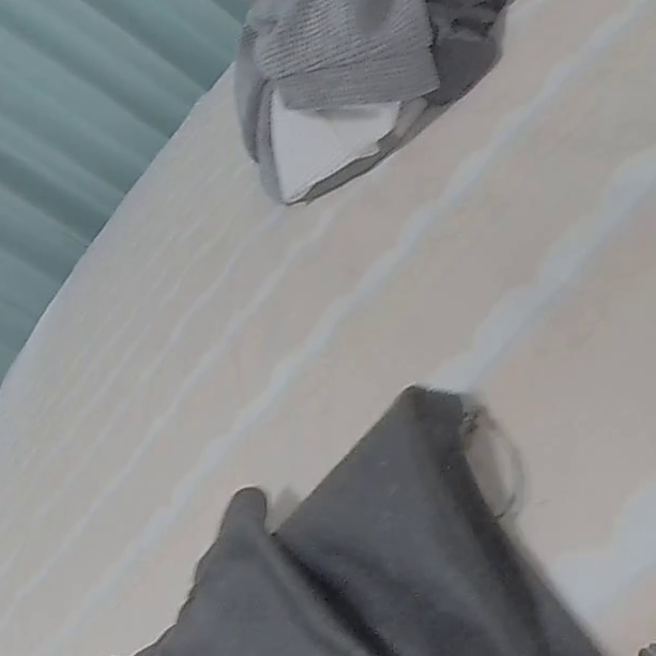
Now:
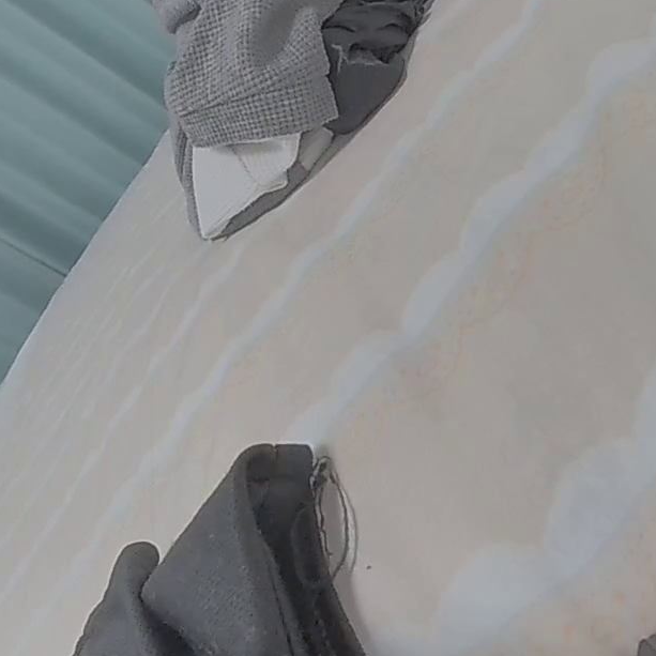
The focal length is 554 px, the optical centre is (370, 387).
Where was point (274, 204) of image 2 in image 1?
[364, 170]
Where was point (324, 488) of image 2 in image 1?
[477, 434]
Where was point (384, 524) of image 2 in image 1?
[554, 461]
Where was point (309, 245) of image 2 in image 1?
[418, 208]
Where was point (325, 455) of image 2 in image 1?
[477, 402]
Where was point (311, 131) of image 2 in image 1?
[410, 100]
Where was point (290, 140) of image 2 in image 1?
[390, 108]
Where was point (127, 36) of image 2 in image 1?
[154, 6]
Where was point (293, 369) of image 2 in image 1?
[421, 323]
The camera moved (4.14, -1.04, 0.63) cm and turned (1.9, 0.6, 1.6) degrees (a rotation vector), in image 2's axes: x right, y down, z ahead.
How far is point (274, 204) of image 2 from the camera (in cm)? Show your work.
Match in image 1: (364, 170)
Lens distortion: too large to triangulate
Depth by eye: about 28.4 cm
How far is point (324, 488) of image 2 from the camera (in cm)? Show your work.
Match in image 1: (477, 434)
Lens distortion: small
Without the rotation = (477, 434) rotated by (-1.9, -0.6, -1.6) degrees = (473, 450)
Disparity in x = 473 - 324 = 149 px
Pixels from centre = 473 - 370 = 103 px
Depth = (focal length * move right - pixels from centre * move ahead) / disparity = (554 * 4.14 - 103 * 0.63) / 149 = (2293.56 - 64.89) / 149 = 2228.67 / 149 = 15.0 cm
